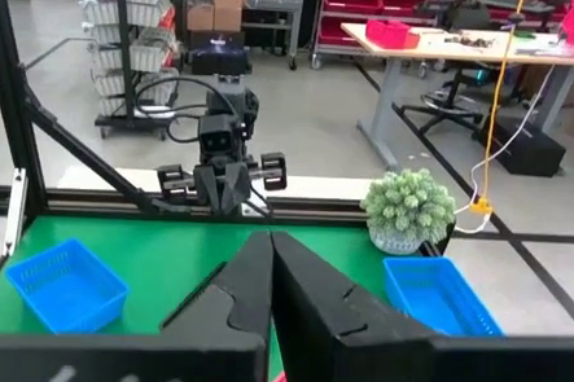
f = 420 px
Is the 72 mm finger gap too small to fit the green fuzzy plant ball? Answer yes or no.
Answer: Yes
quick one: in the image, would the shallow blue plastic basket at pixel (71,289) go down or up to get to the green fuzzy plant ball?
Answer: up
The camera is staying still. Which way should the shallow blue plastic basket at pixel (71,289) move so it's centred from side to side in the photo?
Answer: right
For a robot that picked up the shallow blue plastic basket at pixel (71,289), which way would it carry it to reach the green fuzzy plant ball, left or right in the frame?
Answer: right
